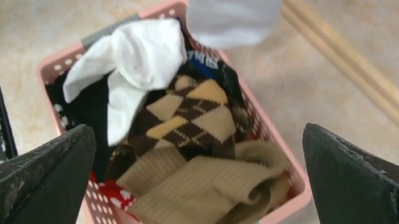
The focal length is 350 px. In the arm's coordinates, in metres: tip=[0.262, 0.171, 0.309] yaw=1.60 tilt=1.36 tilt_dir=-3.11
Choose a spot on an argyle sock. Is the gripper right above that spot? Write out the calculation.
Argyle sock: pixel (188, 114)
Spot straight below the gripper: (212, 214)
Error right in the picture: about -0.022 m
Error up in the picture: about 0.089 m
Picture right, in the arm's axes = (cos(yaw), sin(yaw)) = (cos(1.60), sin(1.60)) = (-0.029, 1.000)
Picture up, in the arm's axes = (-sin(yaw), cos(yaw)) = (-1.000, -0.029)
Move = error right * picture right + error up * picture up = -0.022 * (-0.029, 1.000) + 0.089 * (-1.000, -0.029) = (-0.088, -0.025) m
Target = tip + move = (0.262, 0.171) + (-0.088, -0.025) = (0.174, 0.146) m
Length of the move = sqrt((-0.088)^2 + (-0.025)^2) = 0.091 m
Lined up (within 0.02 m)? 0.091 >= 0.02, so no
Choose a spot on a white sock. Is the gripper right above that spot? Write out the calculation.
White sock: pixel (135, 60)
Spot straight below the gripper: (212, 214)
Error right in the picture: about -0.083 m
Error up in the picture: about 0.153 m
Picture right, in the arm's axes = (cos(yaw), sin(yaw)) = (cos(1.60), sin(1.60)) = (-0.029, 1.000)
Picture up, in the arm's axes = (-sin(yaw), cos(yaw)) = (-1.000, -0.029)
Move = error right * picture right + error up * picture up = -0.083 * (-0.029, 1.000) + 0.153 * (-1.000, -0.029) = (-0.151, -0.087) m
Target = tip + move = (0.262, 0.171) + (-0.151, -0.087) = (0.111, 0.084) m
Length of the move = sqrt((-0.151)^2 + (-0.087)^2) = 0.174 m
Lined up (within 0.02 m)? 0.174 >= 0.02, so no
